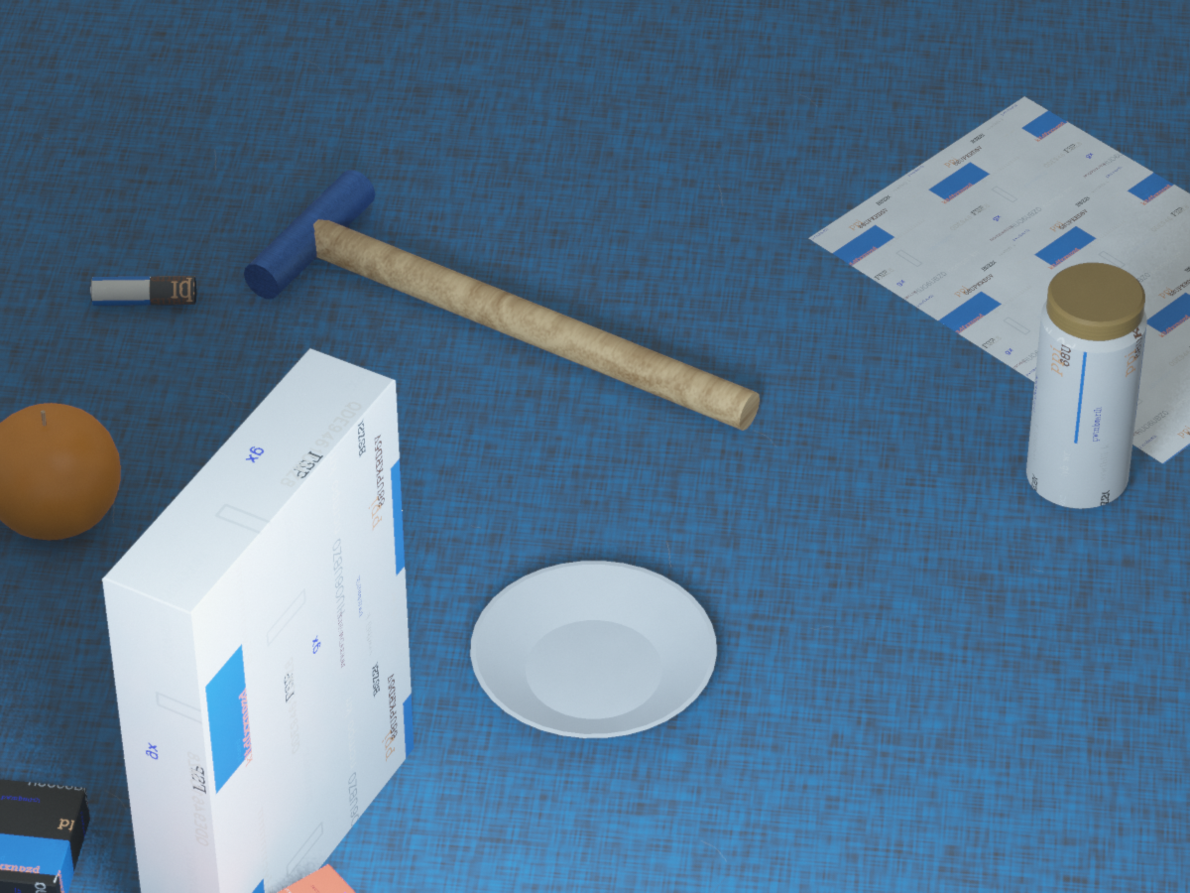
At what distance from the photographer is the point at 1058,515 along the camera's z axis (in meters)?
2.422

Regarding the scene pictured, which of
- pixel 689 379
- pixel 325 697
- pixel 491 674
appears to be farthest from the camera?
pixel 689 379

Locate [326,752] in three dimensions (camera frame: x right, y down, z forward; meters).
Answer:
(-0.144, 0.165, 2.176)

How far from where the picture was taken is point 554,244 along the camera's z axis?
8.554 ft

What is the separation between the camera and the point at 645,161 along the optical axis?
2.669 m

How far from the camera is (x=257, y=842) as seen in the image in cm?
213.4

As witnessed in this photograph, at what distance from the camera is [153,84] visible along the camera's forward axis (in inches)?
107.49

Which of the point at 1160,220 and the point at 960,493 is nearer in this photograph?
the point at 960,493

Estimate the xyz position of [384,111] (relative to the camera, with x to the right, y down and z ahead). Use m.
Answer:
(-0.141, -0.224, 2.708)

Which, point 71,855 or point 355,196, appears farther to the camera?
point 355,196

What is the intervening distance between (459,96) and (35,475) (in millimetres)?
500

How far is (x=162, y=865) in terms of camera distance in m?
2.123

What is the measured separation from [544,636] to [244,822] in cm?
29.4

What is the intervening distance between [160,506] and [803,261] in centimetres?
45.4

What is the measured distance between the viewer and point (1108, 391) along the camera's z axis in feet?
7.727

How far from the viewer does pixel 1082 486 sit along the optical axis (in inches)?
94.72

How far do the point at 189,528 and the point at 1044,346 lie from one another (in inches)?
23.03
